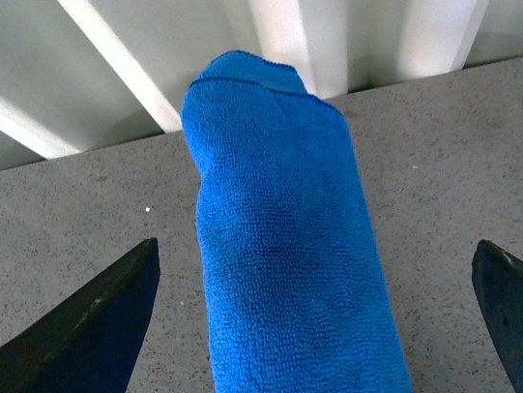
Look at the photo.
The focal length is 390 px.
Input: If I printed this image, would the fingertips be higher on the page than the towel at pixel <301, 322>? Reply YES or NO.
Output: YES.
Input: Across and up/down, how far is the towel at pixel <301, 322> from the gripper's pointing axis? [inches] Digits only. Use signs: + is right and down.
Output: 0.1, 2.6
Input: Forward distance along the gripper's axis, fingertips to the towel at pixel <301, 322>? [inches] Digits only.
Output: 1.3
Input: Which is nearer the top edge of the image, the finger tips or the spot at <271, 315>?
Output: The finger tips.
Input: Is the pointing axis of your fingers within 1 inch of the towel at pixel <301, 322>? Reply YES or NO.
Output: NO.
